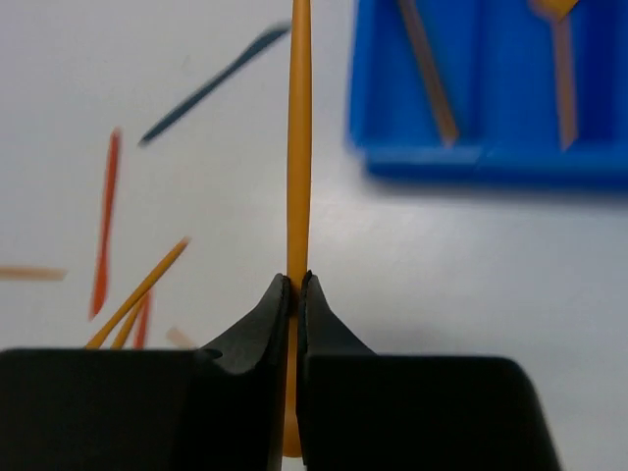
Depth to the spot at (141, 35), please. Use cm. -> about 39.5 centimetres
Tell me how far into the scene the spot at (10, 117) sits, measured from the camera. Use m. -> about 0.421 metres
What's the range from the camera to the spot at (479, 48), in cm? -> about 31.8 centimetres
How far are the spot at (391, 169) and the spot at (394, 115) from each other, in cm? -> about 5.9 centimetres
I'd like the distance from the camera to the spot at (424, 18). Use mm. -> about 332 millimetres
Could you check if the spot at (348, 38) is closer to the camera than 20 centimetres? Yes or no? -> no
